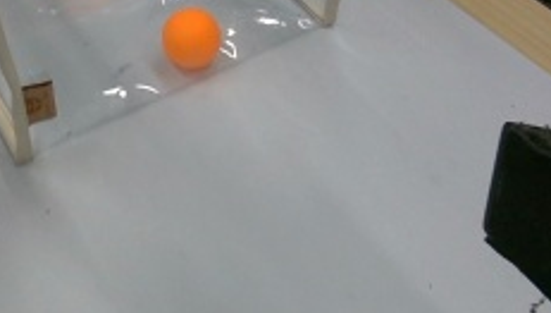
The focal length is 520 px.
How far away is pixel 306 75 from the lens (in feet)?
1.213

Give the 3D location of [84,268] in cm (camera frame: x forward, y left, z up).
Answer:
(26.8, 10.1, -5.9)

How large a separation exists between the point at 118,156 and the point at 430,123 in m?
0.206

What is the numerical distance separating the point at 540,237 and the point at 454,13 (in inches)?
15.00

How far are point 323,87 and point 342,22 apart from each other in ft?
0.233

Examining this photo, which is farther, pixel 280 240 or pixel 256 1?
pixel 256 1

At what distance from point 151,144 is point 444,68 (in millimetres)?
222

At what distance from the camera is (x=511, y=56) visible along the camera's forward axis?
41.4cm

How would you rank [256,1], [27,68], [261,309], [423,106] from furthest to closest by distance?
[256,1] → [423,106] → [27,68] → [261,309]

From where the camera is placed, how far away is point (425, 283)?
0.987 feet

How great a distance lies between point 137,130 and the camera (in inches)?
12.61

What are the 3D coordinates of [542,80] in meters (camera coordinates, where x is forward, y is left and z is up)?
(0.405, -0.191, 0.057)

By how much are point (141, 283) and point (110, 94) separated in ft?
0.422

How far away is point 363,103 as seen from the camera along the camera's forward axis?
0.364m

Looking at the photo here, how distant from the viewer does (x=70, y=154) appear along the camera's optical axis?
0.302 metres

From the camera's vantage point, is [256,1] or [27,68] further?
[256,1]

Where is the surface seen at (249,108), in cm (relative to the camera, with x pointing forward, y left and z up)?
(34.4, 1.8, 3.2)

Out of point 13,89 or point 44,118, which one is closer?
point 13,89

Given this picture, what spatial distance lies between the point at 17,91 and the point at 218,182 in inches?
4.92

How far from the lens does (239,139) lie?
330mm

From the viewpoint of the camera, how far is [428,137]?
0.358m

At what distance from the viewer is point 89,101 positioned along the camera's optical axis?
1.064 ft

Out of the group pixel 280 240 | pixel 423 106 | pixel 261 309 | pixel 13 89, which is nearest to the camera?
pixel 13 89
